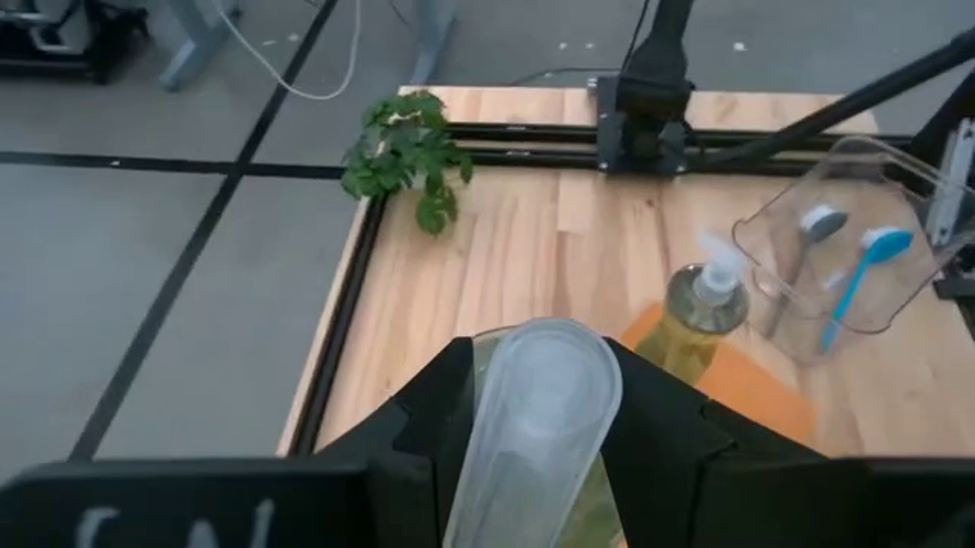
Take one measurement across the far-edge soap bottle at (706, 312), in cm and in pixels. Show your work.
True size ≈ 5.5 cm
Edge pixels: (667, 289), (733, 328)
Size in the image = sqrt((733 - 667)^2 + (328 - 289)^2) = 77 px
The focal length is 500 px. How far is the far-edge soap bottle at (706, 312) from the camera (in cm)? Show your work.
Depth = focal length * true size / size in the image = 500 * 5.5 / 77 = 35.7 cm
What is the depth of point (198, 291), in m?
1.68
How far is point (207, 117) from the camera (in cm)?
218.8
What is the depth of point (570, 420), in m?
0.09
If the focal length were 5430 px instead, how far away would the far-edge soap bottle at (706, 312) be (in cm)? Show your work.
Depth = focal length * true size / size in the image = 5430 * 5.5 / 77 = 387.9 cm
